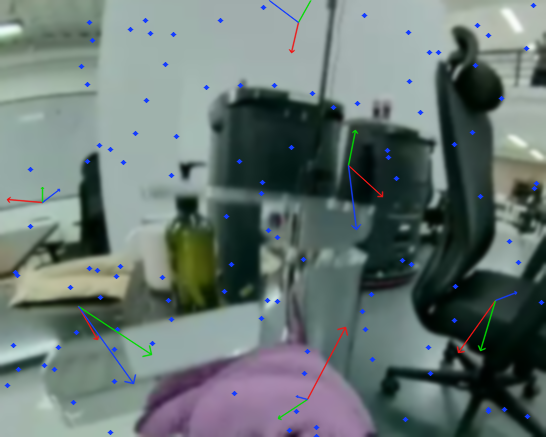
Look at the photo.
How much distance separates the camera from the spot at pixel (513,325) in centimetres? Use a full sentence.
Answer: The spot at pixel (513,325) has a depth from the camera of 40.6 cm.
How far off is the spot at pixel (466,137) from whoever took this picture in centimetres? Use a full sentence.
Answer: The scene depth at the spot at pixel (466,137) is 60.1 cm.
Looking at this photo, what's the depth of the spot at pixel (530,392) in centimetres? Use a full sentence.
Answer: In this image, the depth of the spot at pixel (530,392) is roughly 72.0 cm.
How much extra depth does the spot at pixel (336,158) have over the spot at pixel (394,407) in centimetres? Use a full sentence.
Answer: The distance from the camera to the spot at pixel (336,158) exceeds that to the spot at pixel (394,407) by 56.9 cm.
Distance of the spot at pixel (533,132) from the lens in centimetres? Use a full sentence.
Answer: Seen from the camera, the spot at pixel (533,132) lies at a depth of 339.1 cm.
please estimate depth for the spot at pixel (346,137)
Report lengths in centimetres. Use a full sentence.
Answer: Looking through the camera, the spot at pixel (346,137) is about 172.6 cm away.
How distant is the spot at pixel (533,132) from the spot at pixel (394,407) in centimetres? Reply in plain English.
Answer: Straight-line distance, the spot at pixel (394,407) to the spot at pixel (533,132): 494.5 cm.
